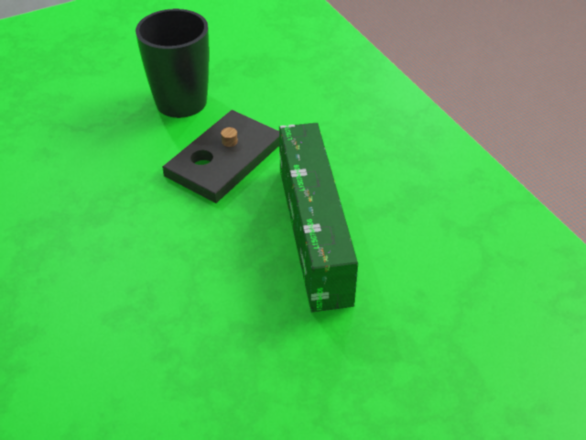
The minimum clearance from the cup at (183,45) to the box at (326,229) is 9 cm.
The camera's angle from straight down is 44°.
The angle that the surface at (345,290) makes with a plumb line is 0°.
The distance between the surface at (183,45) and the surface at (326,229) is 19 cm.
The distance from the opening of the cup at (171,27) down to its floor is 6 cm.
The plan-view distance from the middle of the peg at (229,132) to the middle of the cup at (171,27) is 8 cm.
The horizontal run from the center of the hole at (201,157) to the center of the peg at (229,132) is 3 cm.
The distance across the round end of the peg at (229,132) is 1 cm.
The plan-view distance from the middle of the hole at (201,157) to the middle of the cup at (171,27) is 8 cm.
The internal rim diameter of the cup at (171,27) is 5 cm.
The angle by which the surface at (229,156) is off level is 0°.
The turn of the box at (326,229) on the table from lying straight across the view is 81°.
